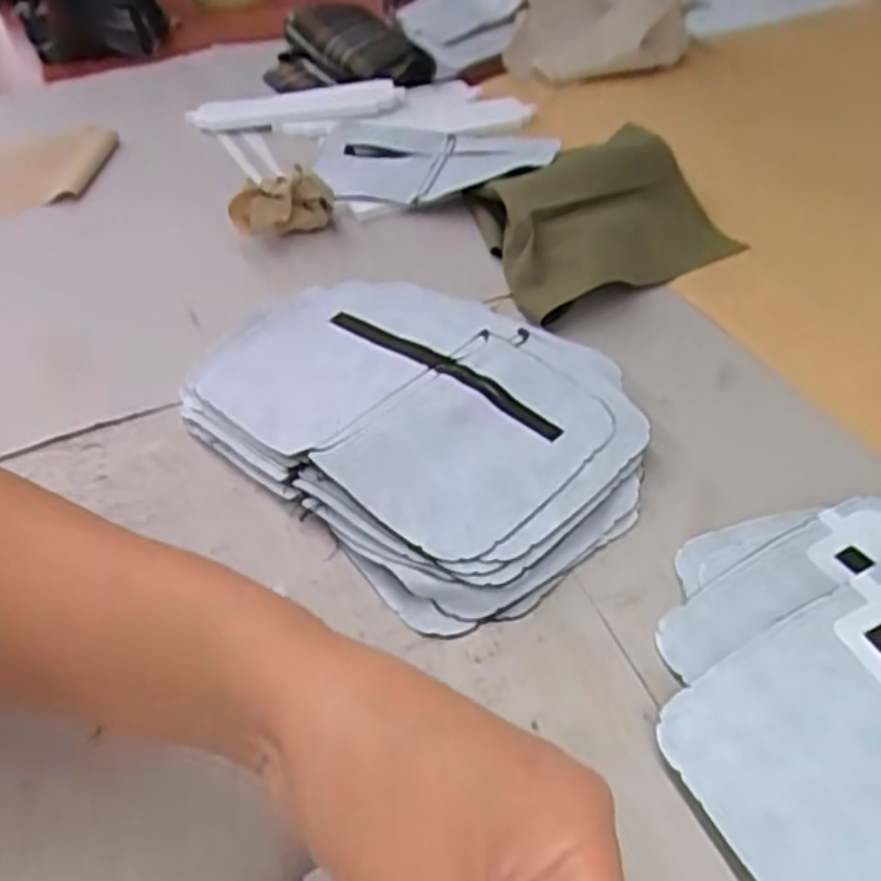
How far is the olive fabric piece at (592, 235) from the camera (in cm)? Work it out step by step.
Edges: (504, 278), (696, 198)
True size ≈ 14.1 cm
Size in the image = sqrt((696 - 504)^2 + (278 - 198)^2) = 208 px
Focal length ≈ 810 px
Depth = focal length * true size / size in the image = 810 * 14.1 / 208 = 54.9 cm
